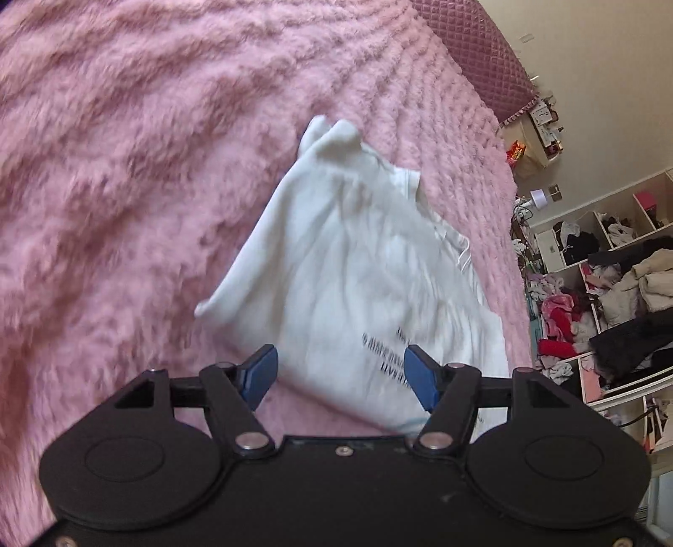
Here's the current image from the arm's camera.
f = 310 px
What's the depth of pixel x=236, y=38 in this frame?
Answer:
26.3 cm.
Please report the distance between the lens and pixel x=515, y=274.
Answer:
86.0 cm.
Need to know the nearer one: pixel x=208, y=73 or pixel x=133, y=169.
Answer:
Pixel x=133, y=169.
